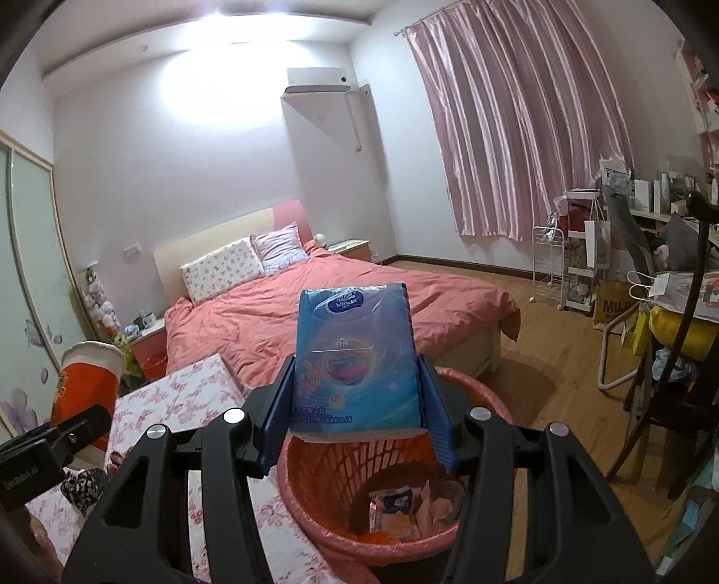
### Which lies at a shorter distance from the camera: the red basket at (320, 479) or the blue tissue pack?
the blue tissue pack

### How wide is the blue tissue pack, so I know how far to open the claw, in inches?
1.9 inches

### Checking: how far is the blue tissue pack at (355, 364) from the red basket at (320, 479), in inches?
12.6 inches

